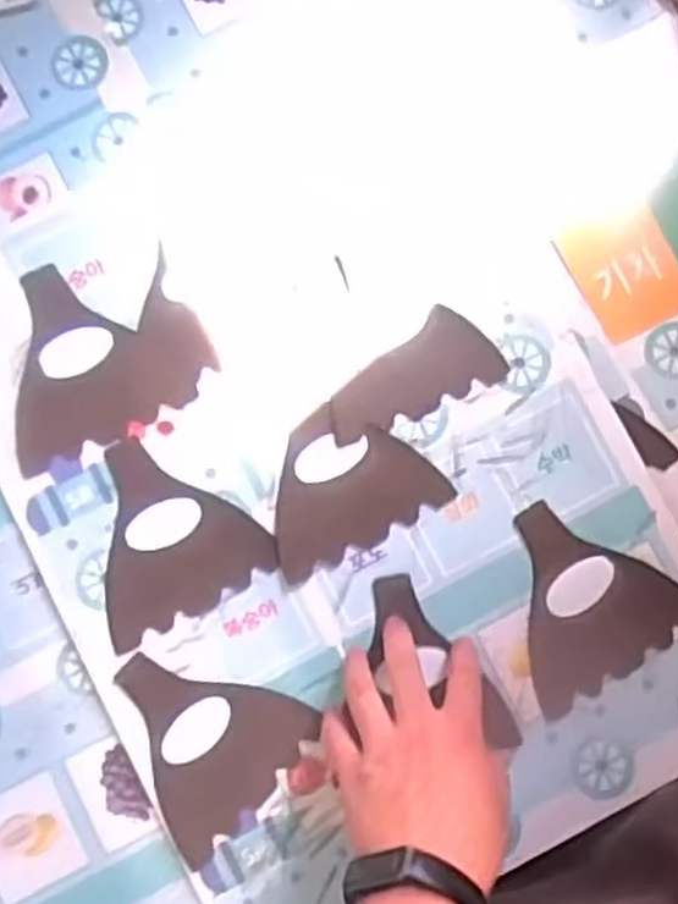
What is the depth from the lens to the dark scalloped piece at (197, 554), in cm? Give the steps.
Edge pixels: (131, 438), (131, 651)
True span parallel to the image plane ≈ 13.8 cm
Span in the image = 651 − 438 = 213 px
Focal length ≈ 910 px
Depth = focal length × true span ÷ span in the image = 910 × 13.8 ÷ 213 = 59.0 cm
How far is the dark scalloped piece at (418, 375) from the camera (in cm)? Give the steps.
Edge pixels: (330, 420), (496, 346)
True span parallel to the image plane ≈ 12.0 cm
Span in the image = √((496 − 330)² + (420 − 346)²) = 182 px
Depth = focal length × true span ÷ span in the image = 910 × 12.0 ÷ 182 = 60.0 cm
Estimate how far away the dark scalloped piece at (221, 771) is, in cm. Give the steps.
Edge pixels: (320, 713), (183, 859)
True span parallel to the image plane ≈ 12.8 cm
Span in the image = √((320 − 183)² + (859 − 713)²) = 200 px
Depth = focal length × true span ÷ span in the image = 910 × 12.8 ÷ 200 = 58.2 cm
